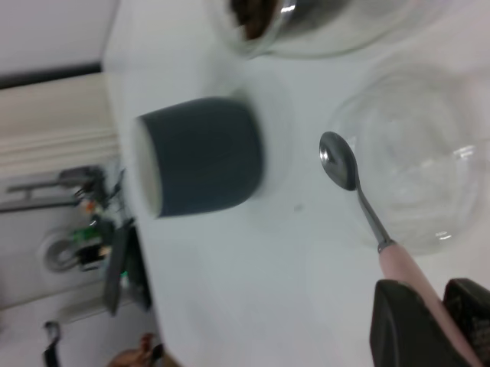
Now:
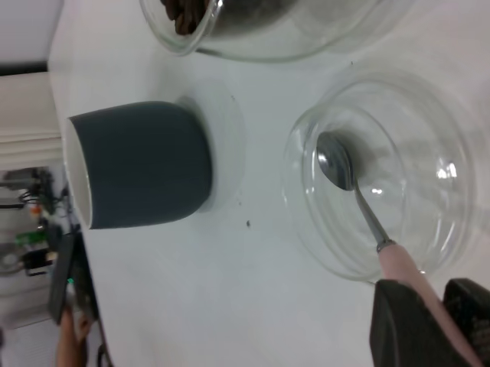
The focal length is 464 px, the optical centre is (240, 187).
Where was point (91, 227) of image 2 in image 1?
[159, 216]
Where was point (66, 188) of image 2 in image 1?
[118, 184]
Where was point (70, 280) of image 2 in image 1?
[125, 273]
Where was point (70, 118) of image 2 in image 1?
[140, 118]
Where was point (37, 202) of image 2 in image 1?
[91, 200]
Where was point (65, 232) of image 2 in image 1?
[117, 226]
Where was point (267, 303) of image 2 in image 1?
[318, 281]
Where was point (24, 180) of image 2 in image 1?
[78, 178]
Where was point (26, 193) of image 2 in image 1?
[80, 190]
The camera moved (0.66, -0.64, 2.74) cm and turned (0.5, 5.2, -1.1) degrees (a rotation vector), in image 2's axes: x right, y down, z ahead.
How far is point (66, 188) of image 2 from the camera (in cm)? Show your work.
Match in image 1: (118, 184)
Lens distortion: small
Without the rotation = (118, 184) rotated by (-0.5, -5.2, 1.1) degrees = (72, 185)
Parallax in x = 72 - 66 = 6 px, too small to triangulate
Depth ≈ 147.0 cm
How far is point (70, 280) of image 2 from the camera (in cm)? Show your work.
Match in image 1: (125, 273)
Lens distortion: small
Without the rotation = (125, 273) rotated by (-0.5, -5.2, 1.1) degrees = (77, 277)
Parallax in x = 77 - 70 = 7 px, too small to triangulate
Depth ≈ 136.1 cm
